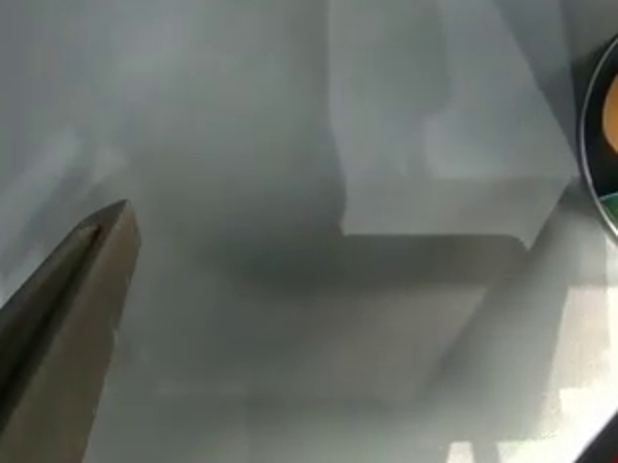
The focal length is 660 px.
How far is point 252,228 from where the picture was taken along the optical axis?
149mm

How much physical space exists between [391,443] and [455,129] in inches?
2.81

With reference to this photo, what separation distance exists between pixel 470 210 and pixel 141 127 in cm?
7.6

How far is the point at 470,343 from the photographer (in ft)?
0.472

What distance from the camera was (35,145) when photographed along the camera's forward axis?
6.00 inches

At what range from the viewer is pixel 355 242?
0.482 feet

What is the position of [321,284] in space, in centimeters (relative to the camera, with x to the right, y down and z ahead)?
(0.3, 1.2, 14.7)

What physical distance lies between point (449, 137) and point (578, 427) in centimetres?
7.1

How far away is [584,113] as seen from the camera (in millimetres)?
148

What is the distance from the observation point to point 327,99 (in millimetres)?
150

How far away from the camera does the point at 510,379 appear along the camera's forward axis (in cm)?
14.3

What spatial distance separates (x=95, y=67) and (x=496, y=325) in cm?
10.7

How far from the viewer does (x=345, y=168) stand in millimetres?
149

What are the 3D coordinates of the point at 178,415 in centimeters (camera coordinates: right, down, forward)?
(-2.8, 4.1, 14.5)

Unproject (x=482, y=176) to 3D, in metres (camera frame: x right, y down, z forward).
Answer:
(0.039, -0.012, 0.147)

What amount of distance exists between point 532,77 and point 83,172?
10.3 cm

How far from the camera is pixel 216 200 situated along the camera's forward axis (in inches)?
5.88

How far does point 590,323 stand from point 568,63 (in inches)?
2.33
